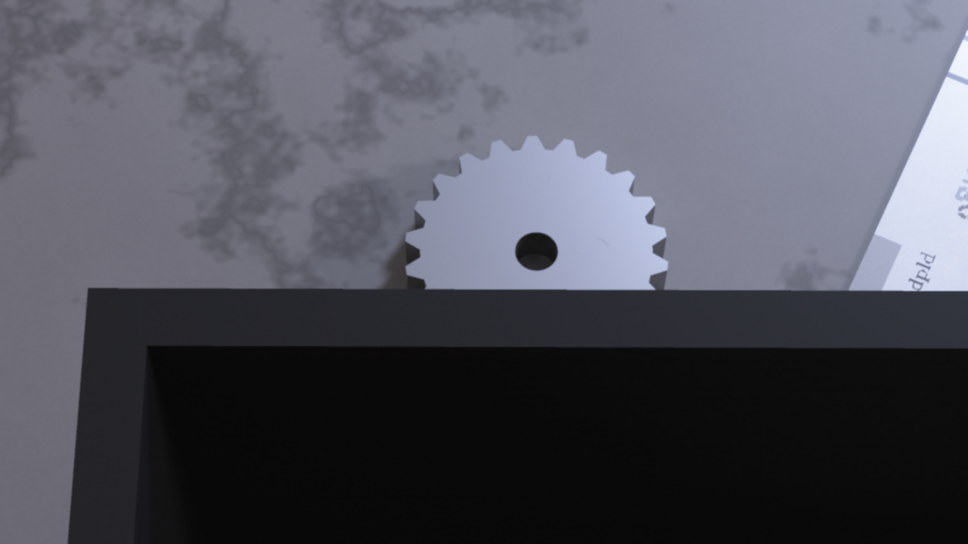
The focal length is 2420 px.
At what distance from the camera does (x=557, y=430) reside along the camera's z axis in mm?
374

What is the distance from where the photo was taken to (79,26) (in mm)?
507

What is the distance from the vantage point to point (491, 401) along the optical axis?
0.364 m

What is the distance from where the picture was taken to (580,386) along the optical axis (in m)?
0.358

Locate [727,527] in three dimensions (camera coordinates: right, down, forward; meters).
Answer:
(0.042, 0.044, 0.414)

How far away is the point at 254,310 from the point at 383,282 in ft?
0.444

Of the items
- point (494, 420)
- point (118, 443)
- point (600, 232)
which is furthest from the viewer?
point (600, 232)

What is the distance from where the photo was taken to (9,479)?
46.4cm

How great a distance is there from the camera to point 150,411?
350 mm

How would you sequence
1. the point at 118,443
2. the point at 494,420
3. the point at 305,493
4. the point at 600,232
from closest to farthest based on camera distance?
the point at 118,443, the point at 494,420, the point at 305,493, the point at 600,232

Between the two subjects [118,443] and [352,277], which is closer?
[118,443]

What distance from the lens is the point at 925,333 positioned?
0.346 metres

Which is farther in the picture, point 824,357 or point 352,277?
point 352,277

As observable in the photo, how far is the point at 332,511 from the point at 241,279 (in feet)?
0.286

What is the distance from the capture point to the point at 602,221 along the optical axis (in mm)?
477

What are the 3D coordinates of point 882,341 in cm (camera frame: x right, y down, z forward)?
(5.7, 1.0, 34.6)

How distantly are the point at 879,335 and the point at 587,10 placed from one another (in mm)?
179

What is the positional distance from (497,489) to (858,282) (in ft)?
0.380

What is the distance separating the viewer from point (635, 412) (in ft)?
1.205

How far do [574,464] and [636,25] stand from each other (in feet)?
0.484

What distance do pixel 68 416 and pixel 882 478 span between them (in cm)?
16.4

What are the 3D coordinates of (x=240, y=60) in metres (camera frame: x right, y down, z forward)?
(-0.051, -0.044, 0.504)
